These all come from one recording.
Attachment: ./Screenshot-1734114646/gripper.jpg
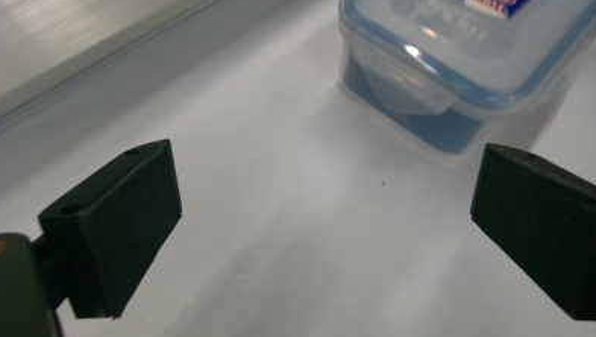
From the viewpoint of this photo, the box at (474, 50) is 0.13 meters away.
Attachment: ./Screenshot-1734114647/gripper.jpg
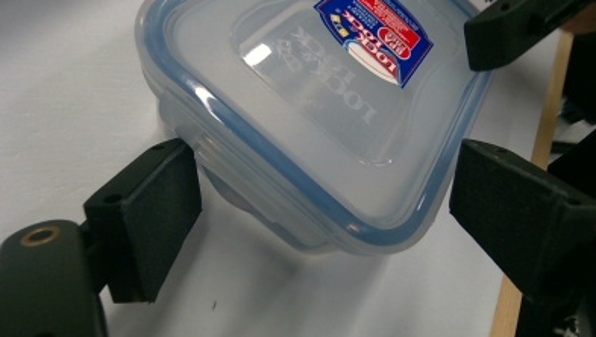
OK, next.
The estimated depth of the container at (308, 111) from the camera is 0.08 meters.
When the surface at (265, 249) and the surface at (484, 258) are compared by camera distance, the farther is the surface at (484, 258).
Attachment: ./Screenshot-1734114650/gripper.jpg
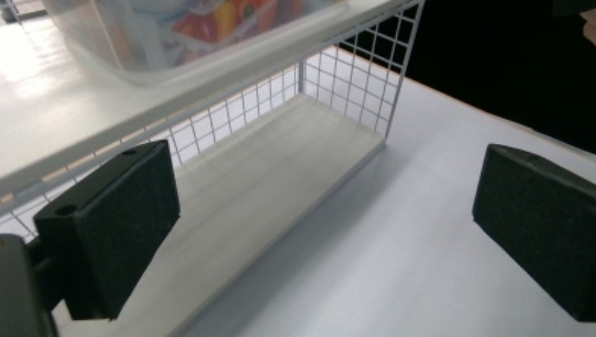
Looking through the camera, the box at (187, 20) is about 0.16 meters away.
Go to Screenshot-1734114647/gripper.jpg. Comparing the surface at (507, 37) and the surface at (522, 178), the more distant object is the surface at (507, 37).
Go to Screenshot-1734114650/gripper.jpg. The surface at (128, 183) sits 0.07 meters from the camera.
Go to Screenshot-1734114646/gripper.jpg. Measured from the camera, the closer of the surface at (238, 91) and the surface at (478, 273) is the surface at (478, 273).
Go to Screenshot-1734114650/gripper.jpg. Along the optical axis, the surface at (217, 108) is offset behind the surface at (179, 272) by 0.18 meters.
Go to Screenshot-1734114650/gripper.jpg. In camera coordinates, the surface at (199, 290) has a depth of 0.29 meters.
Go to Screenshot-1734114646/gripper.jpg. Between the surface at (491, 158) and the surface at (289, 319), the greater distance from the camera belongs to the surface at (289, 319).
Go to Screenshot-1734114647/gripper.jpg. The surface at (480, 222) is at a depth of 0.09 meters.
